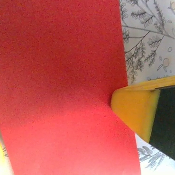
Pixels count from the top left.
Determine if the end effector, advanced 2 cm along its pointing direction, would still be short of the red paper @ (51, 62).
Yes.

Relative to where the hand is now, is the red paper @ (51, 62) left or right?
Left.

